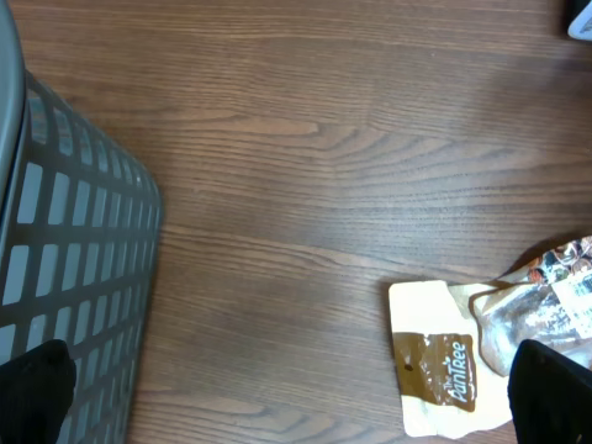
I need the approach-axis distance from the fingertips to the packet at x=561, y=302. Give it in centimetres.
20.0 centimetres
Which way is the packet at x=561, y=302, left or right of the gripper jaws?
Right
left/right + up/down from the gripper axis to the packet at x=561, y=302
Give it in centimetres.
Right 24.4 centimetres, down 13.4 centimetres
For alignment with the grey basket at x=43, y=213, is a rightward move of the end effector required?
No
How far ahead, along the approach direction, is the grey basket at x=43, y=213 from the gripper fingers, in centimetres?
9.7 centimetres
